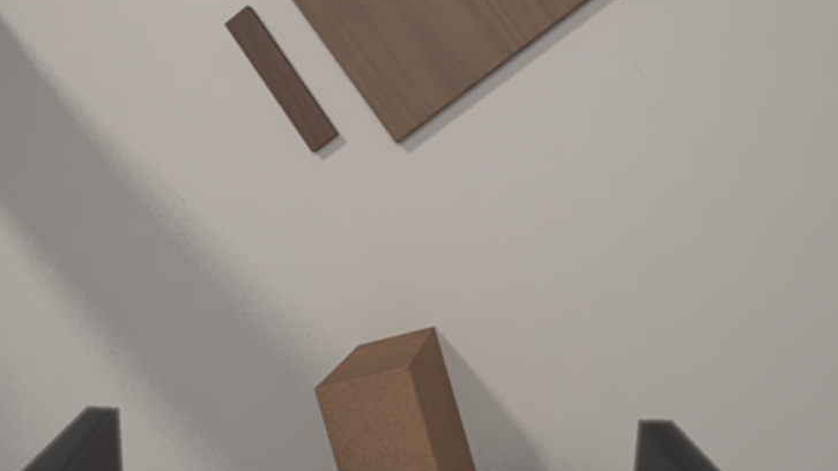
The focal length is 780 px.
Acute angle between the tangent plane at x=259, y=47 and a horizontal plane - 0 deg
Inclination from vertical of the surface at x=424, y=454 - 89 deg
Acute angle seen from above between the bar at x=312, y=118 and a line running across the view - 55 deg
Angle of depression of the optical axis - 80 deg
